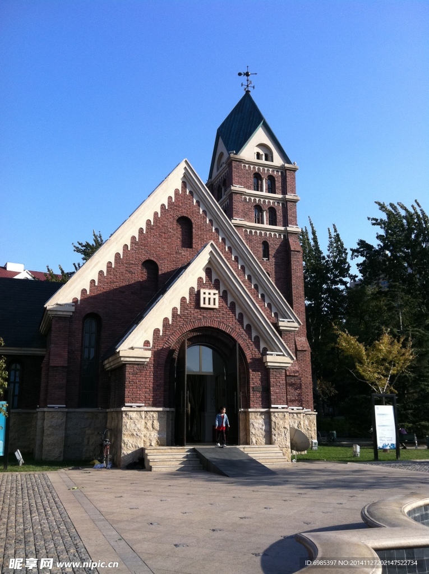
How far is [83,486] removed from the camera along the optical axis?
1262cm

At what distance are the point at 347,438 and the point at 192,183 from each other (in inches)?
1119

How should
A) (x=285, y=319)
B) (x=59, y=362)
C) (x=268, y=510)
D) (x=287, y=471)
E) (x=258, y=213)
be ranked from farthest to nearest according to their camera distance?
1. (x=258, y=213)
2. (x=285, y=319)
3. (x=59, y=362)
4. (x=287, y=471)
5. (x=268, y=510)

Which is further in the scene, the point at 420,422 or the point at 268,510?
the point at 420,422

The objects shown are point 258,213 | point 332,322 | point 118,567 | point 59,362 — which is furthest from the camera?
point 332,322

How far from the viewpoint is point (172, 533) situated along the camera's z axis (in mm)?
7703

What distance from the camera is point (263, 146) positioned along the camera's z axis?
34.5m

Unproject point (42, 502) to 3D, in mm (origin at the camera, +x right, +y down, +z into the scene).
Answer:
(-3458, 4346, 10234)

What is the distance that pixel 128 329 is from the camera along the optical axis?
20375mm

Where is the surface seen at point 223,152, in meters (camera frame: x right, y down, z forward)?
(0.62, -9.35, 35.19)

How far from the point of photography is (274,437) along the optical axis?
63.2ft

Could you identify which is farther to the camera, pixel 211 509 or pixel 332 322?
pixel 332 322

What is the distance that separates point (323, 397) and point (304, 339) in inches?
993

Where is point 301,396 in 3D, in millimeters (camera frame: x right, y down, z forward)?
(4929, 6217, 28797)

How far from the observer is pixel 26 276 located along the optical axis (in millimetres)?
72812

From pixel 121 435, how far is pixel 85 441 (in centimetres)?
338

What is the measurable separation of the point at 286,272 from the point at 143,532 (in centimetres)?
2488

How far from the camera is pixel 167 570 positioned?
591cm

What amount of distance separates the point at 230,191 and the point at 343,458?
17.4m

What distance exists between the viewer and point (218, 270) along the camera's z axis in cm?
1991

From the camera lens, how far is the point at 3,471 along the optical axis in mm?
15914

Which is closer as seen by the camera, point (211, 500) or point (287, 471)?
point (211, 500)

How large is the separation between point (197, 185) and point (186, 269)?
247 inches
